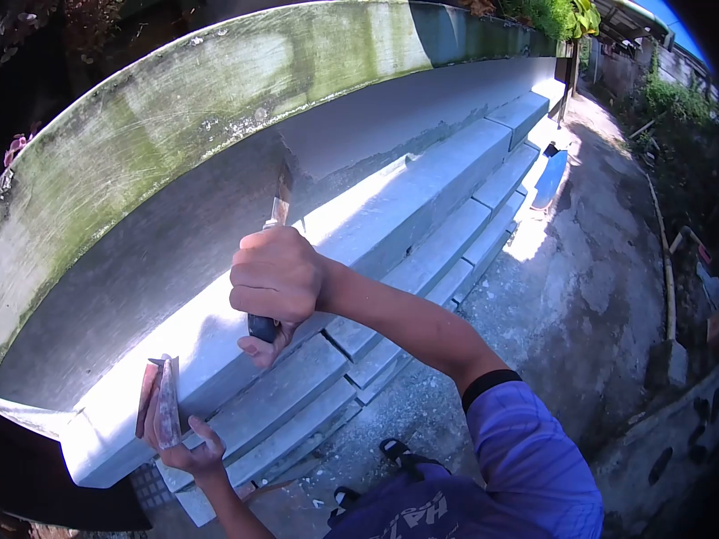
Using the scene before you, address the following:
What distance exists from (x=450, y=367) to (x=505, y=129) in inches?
22.75

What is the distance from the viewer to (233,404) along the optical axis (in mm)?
484

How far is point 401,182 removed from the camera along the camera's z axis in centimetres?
43.0

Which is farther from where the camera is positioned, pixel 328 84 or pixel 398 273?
pixel 398 273

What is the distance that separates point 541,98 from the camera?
75.5cm

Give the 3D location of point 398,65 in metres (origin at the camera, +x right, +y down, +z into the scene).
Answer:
(0.039, -0.181, 0.195)

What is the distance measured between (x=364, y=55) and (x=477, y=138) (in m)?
0.454

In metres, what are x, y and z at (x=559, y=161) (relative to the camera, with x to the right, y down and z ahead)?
(1.627, -0.857, 1.662)

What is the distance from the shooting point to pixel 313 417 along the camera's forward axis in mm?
694

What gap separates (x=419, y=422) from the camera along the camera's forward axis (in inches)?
51.88

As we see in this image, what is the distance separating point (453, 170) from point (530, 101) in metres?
0.667

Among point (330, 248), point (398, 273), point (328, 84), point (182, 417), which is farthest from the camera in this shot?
point (398, 273)

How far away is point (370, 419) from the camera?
4.360 ft

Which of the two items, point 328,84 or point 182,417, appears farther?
point 182,417

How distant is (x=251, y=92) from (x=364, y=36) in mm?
101

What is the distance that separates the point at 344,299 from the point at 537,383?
171.6cm

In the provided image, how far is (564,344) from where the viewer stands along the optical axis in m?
1.417

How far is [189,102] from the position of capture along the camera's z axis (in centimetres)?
10.7

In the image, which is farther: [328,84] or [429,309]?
[429,309]

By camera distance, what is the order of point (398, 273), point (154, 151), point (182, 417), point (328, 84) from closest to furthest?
point (154, 151), point (328, 84), point (182, 417), point (398, 273)

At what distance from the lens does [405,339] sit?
0.301 m

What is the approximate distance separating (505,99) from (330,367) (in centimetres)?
90.3

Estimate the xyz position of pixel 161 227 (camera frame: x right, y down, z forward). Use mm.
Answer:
(-192, -42, 217)
